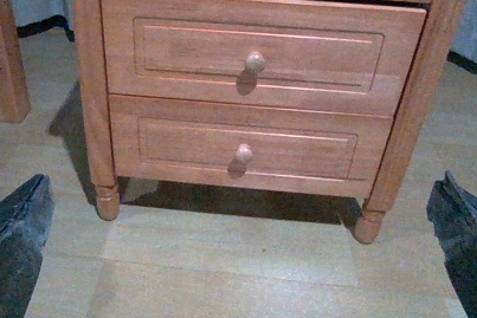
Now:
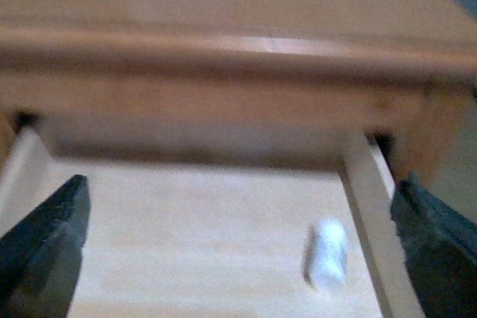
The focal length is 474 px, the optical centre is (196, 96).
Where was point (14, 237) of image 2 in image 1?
on the gripper
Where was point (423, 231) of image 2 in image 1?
on the gripper
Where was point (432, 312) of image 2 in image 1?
on the gripper
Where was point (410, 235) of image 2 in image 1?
on the gripper
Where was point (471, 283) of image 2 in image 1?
on the gripper
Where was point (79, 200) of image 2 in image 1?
on the gripper
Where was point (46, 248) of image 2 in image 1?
on the gripper
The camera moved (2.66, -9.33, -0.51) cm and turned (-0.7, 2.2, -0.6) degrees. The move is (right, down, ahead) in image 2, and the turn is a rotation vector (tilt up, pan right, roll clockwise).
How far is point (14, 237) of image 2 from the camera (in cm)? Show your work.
In image 1: it moves with the camera, so can't triangulate
Estimated depth ≈ 7.9 cm
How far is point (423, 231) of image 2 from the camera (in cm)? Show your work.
In image 1: it moves with the camera, so can't triangulate
Estimated depth ≈ 8.9 cm
